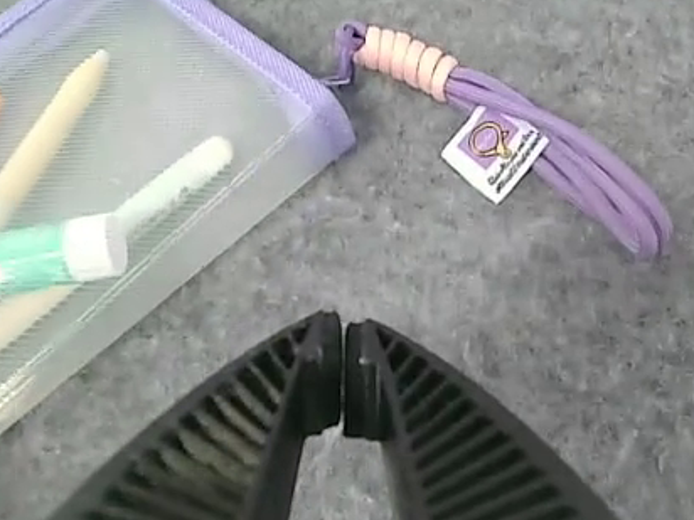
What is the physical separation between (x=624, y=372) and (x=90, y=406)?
17.3 cm

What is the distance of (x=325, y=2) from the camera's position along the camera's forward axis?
31.2 centimetres

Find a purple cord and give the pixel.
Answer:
(544, 147)

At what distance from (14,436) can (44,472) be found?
0.02 m

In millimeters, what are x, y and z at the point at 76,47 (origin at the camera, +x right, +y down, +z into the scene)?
(-107, -85, 309)

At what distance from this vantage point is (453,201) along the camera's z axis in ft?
0.90

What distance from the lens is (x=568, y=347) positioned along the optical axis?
251 mm

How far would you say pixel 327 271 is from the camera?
0.27 metres

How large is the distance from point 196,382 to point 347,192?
8.4cm

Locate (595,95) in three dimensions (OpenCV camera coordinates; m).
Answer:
(0.097, -0.064, 0.286)

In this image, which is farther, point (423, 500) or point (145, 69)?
point (145, 69)

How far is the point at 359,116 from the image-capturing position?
0.953 ft

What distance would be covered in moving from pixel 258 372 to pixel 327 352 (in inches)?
0.47

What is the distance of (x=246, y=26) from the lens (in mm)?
310

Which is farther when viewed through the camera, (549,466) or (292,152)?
(292,152)

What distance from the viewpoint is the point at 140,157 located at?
11.37 inches

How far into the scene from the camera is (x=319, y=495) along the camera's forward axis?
23.9cm

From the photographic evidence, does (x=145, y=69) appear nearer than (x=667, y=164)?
No
